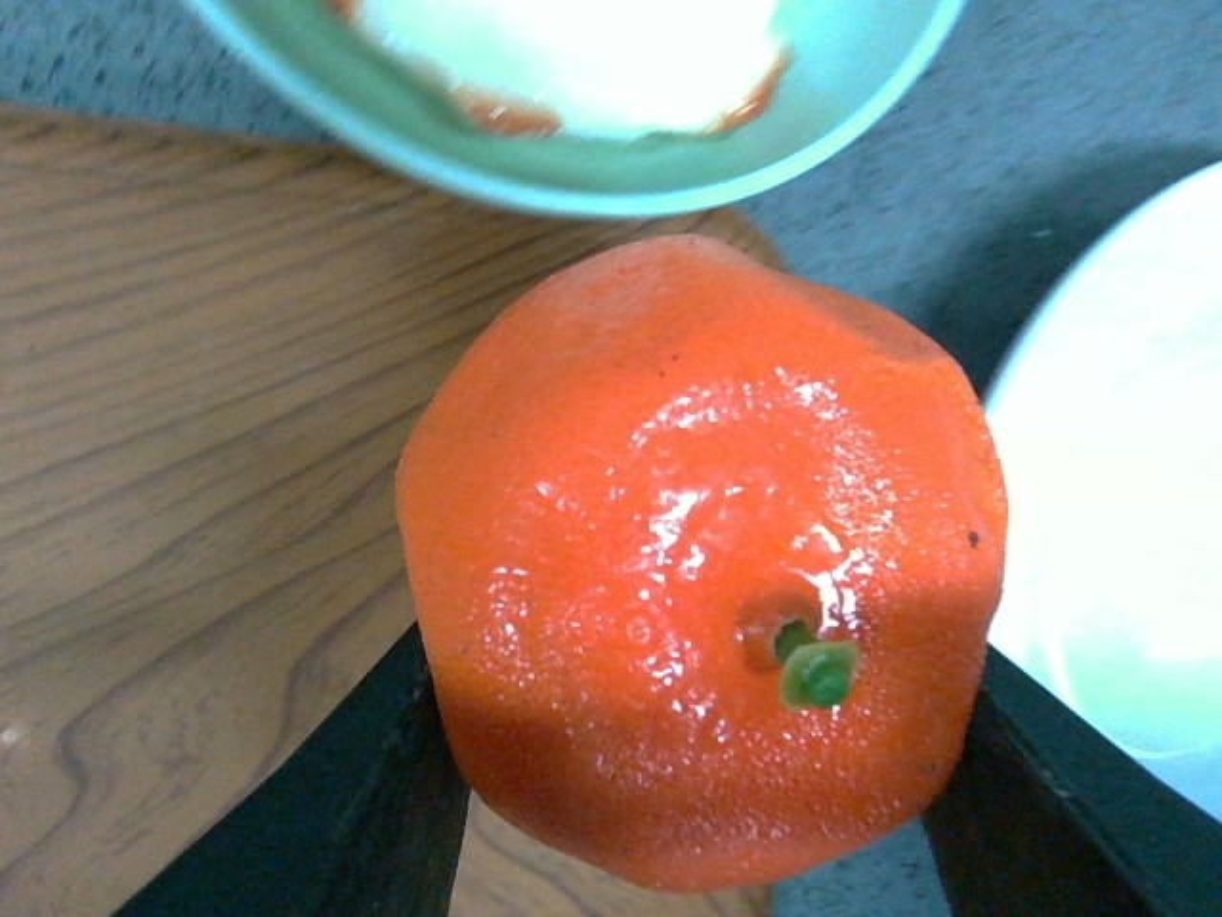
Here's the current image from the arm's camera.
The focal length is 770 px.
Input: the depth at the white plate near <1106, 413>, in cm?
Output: 18.0 cm
